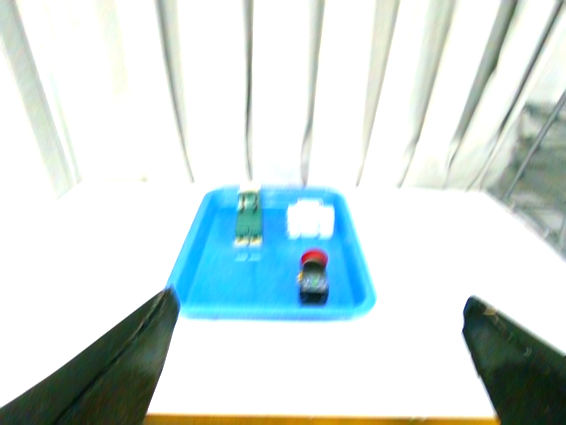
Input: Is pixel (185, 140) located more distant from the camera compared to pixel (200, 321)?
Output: yes
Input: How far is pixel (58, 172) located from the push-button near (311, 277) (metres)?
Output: Measured in 3D, the distance from pixel (58, 172) to the push-button near (311, 277) is 0.578 m.
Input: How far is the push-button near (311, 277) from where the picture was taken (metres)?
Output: The scene depth at the push-button near (311, 277) is 0.454 m.
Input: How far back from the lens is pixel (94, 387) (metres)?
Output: The depth of pixel (94, 387) is 0.065 m.
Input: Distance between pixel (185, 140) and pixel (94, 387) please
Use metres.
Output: The Euclidean distance from pixel (185, 140) to pixel (94, 387) measures 0.685 m.
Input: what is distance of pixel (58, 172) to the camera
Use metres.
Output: The distance from the camera to pixel (58, 172) is 0.709 m.
